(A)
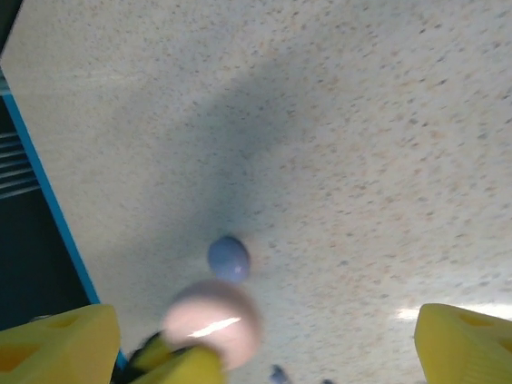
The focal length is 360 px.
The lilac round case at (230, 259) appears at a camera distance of 34.9cm.
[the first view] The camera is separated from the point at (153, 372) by 18.0cm.
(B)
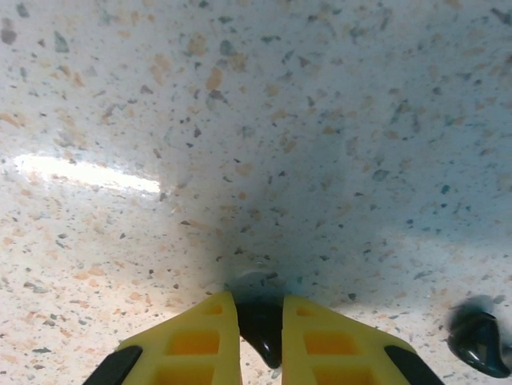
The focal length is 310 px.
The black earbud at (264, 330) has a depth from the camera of 9.0cm.
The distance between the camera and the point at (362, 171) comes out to 7.5cm.
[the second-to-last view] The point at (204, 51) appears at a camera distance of 31.7cm.
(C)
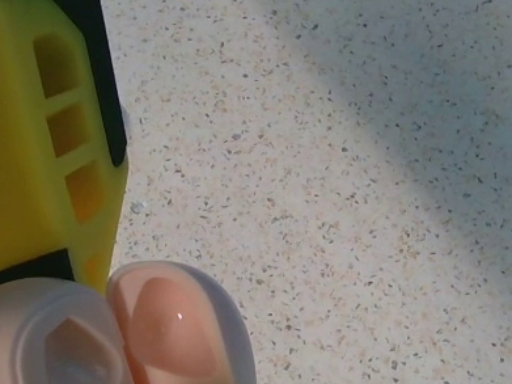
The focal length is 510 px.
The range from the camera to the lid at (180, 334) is 8.2cm.
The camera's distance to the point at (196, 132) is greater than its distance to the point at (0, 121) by 23.1cm.
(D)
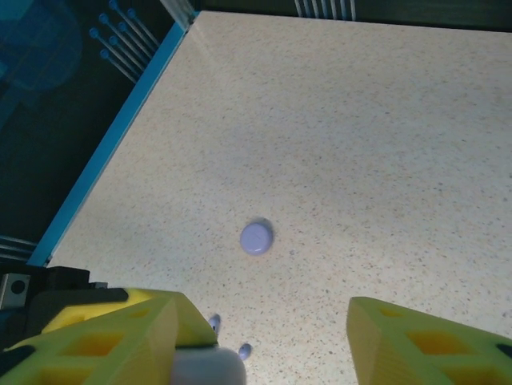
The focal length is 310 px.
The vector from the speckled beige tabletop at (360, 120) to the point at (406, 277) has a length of 24.1cm.
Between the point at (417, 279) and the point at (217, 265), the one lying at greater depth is the point at (217, 265).
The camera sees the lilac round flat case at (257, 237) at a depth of 46.3cm.
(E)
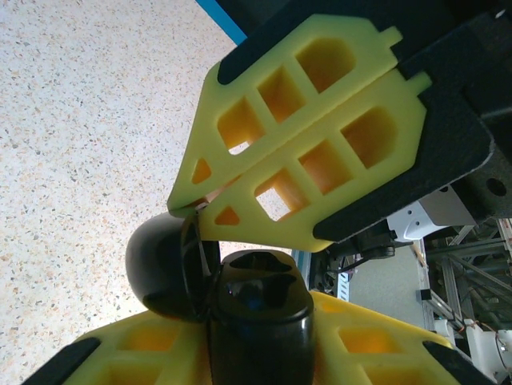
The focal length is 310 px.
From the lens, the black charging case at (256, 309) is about 6.0cm away.
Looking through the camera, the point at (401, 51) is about 6.3cm away.
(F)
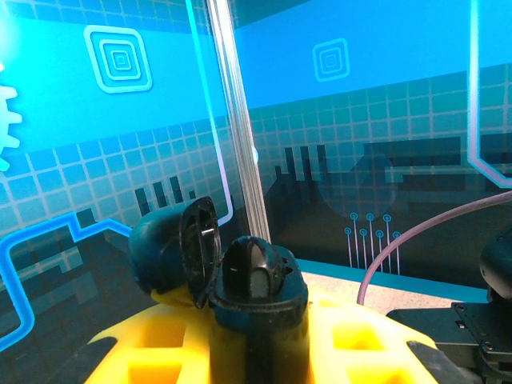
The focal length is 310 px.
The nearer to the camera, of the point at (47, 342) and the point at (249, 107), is the point at (47, 342).
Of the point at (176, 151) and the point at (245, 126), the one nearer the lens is the point at (176, 151).
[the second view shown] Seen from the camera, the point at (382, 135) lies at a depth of 7.1cm.
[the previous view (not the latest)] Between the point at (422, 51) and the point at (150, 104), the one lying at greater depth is the point at (150, 104).
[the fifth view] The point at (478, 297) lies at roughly 317.2cm from the camera.
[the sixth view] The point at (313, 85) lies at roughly 67.9cm from the camera.
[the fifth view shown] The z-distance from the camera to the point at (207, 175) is 8.0cm.
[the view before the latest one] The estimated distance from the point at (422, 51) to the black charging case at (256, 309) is 6.0cm.
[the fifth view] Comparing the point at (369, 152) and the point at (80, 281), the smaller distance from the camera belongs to the point at (369, 152).
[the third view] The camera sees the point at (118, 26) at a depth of 32.8cm.
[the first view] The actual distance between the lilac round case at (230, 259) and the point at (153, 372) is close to 17.3cm.
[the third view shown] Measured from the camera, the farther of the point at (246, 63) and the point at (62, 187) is the point at (246, 63).
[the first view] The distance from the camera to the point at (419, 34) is 20.7cm.
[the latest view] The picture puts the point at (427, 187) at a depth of 60.7cm.
